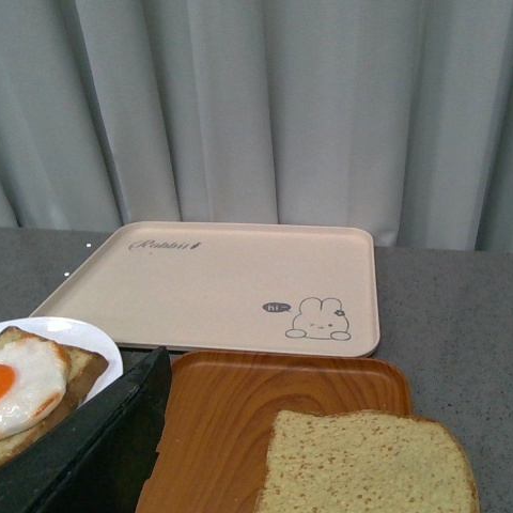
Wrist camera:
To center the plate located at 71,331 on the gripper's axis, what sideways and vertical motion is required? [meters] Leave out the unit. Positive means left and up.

[+0.235, -0.197]

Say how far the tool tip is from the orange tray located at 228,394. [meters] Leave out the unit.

0.308

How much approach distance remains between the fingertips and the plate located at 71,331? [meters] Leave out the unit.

0.246

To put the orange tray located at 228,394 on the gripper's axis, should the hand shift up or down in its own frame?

down

